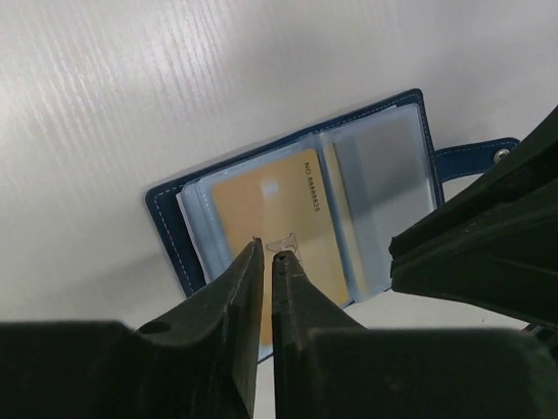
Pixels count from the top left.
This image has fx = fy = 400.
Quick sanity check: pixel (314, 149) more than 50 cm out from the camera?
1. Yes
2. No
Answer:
2
